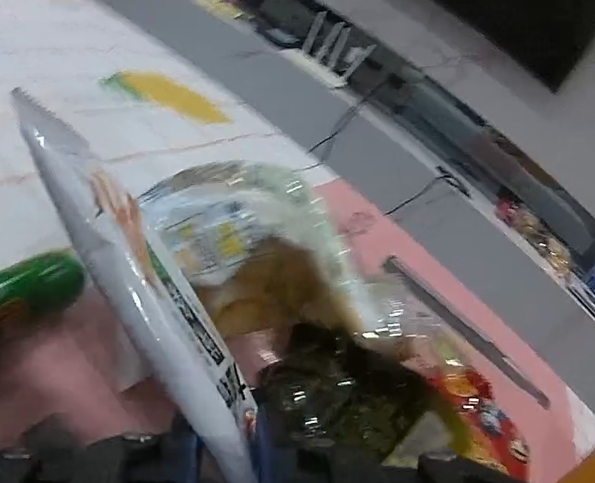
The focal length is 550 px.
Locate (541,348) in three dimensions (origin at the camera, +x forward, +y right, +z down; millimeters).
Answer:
(1410, 679, 280)

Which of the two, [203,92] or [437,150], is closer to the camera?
[203,92]

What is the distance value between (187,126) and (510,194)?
145.4 centimetres

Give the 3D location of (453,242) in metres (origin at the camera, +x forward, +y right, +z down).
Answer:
(1.454, 0.418, 0.000)

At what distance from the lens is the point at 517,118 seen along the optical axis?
156.2cm

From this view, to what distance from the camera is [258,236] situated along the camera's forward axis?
0.19 meters

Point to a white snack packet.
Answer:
(135,258)

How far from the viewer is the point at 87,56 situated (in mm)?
413

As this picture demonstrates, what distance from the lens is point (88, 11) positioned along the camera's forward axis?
521mm

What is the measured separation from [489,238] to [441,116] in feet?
1.50

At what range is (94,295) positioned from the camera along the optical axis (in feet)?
0.68

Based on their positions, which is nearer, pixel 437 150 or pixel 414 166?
pixel 414 166

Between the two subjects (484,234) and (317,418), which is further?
(484,234)

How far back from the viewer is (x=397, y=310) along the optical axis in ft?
0.86

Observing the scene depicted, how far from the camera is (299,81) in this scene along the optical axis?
4.957ft

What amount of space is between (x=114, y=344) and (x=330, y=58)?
1608 mm

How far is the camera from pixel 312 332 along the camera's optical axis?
209 mm

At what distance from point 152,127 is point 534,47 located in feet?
4.52
